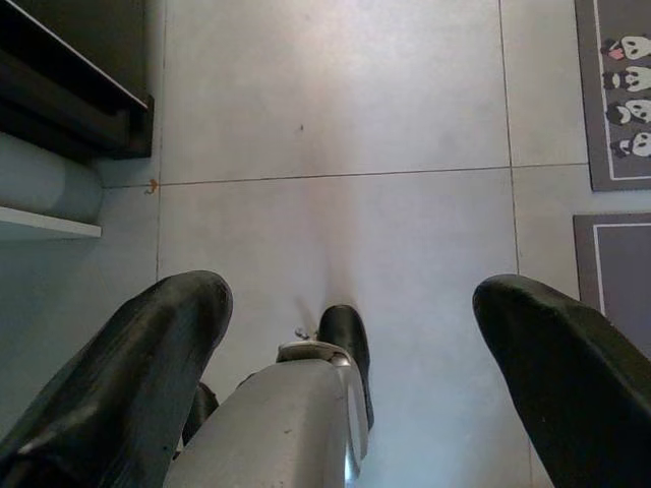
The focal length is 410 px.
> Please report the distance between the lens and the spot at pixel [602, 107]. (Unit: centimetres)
62.3 cm
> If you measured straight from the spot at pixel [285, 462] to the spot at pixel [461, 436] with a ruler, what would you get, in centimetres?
55.0 cm
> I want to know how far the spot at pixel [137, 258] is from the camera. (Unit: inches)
27.4 in
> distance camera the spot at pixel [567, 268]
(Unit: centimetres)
61.2 cm
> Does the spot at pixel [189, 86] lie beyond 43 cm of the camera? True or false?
true
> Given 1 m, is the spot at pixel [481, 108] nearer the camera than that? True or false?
true
